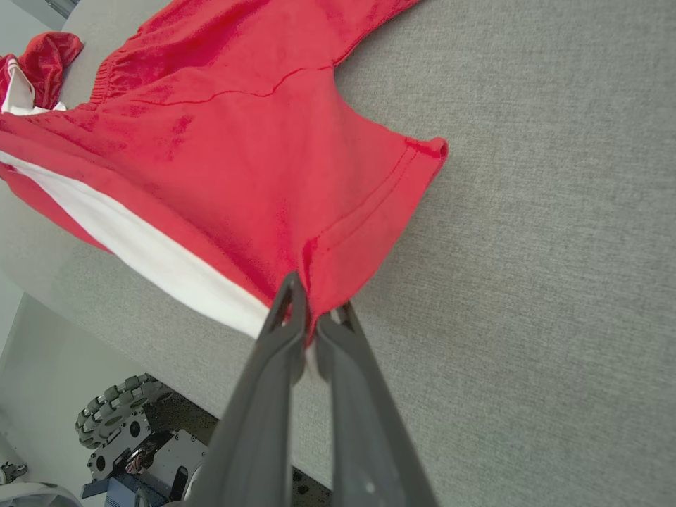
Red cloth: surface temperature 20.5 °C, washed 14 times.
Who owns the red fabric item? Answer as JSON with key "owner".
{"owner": "can't tell from the photo"}
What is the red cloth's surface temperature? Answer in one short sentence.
The red cloth's surface temperature is 20.5 °C.
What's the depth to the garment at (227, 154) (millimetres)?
From the lens, the garment at (227, 154) is about 239 mm away.
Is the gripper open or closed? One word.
Closed
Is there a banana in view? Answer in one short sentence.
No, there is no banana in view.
